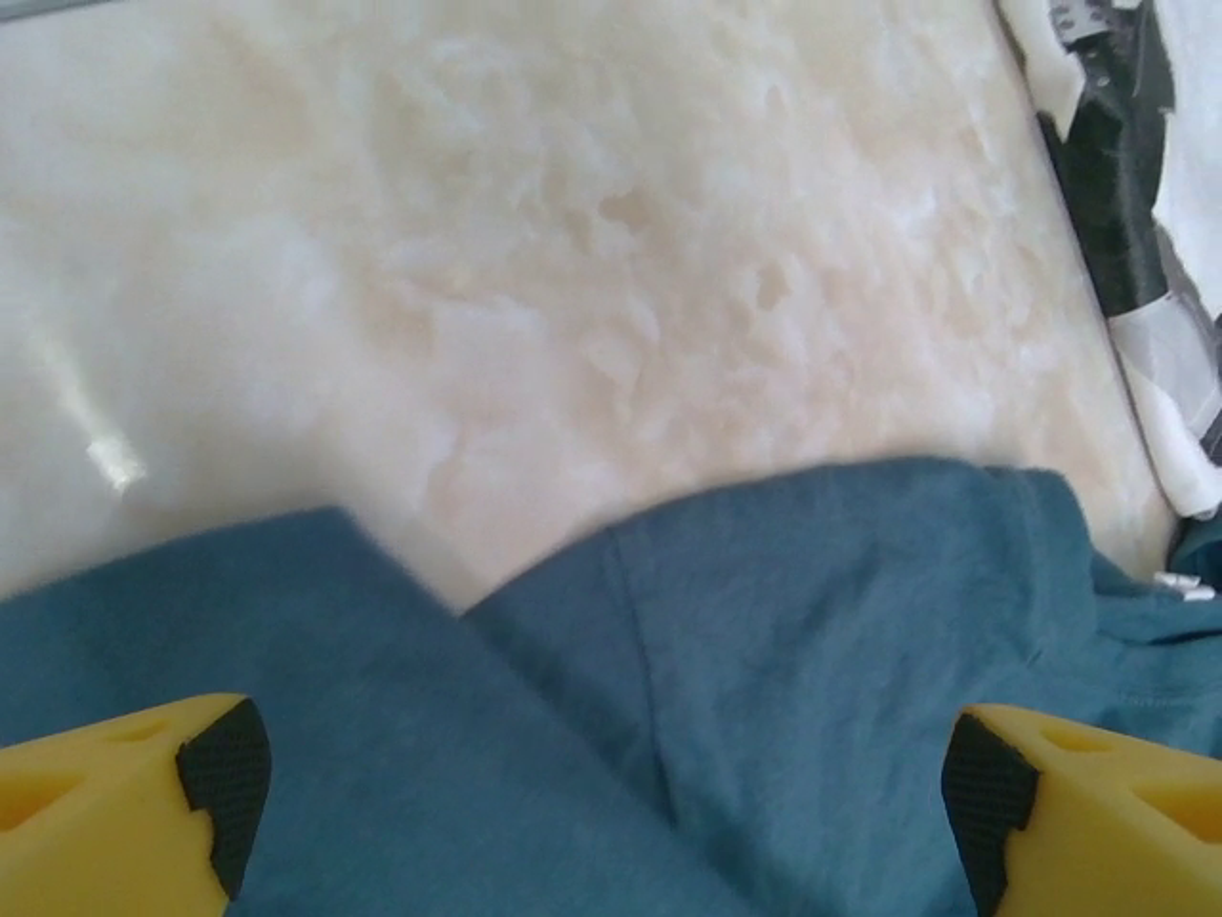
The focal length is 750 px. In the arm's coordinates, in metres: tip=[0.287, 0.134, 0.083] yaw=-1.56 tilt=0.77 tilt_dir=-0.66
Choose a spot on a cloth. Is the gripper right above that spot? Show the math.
Cloth: pixel (694, 717)
Spot straight below the gripper: (446, 674)
Offset right in the picture: about 0.066 m
Offset up in the picture: about -0.017 m
Picture right, in the arm's axes = (cos(yaw), sin(yaw)) = (cos(-1.56), sin(-1.56)) = (0.011, -1.000)
Picture up, in the arm's axes = (-sin(yaw), cos(yaw)) = (1.000, 0.011)
Move = offset right * picture right + offset up * picture up = 0.066 * (0.011, -1.000) + (-0.017) * (1.000, 0.011) = (-0.016, -0.066) m
New position = tip + move = (0.287, 0.134) + (-0.016, -0.066) = (0.271, 0.068) m
Length of the move = sqrt((-0.016)^2 + (-0.066)^2) = 0.068 m
Lined up (within 0.02 m)? 0.068 >= 0.02, so no
